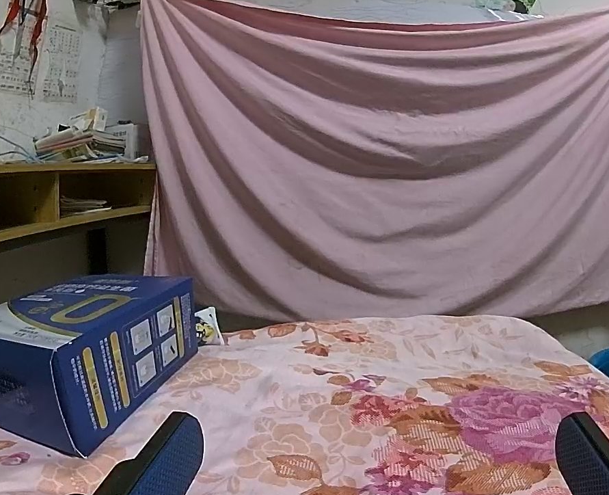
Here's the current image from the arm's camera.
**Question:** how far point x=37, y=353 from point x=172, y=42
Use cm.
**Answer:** 130.4 centimeters.

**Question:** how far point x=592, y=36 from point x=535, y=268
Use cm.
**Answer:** 84.4 centimeters.

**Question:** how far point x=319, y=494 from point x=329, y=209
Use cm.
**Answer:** 109.2 centimeters.

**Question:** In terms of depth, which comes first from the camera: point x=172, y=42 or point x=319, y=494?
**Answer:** Point x=319, y=494.

